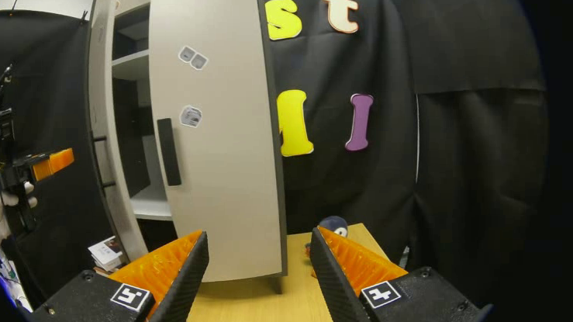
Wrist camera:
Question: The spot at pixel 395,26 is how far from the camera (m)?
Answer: Somewhere near 0.950 m.

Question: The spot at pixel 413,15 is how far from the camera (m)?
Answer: Somewhere near 0.817 m.

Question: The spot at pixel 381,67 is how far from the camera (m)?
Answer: Somewhere near 1.033 m.

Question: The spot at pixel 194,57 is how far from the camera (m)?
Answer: Somewhere near 0.409 m.

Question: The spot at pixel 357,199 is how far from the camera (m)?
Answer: Somewhere near 1.205 m.

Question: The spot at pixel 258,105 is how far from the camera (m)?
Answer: Somewhere near 0.470 m.

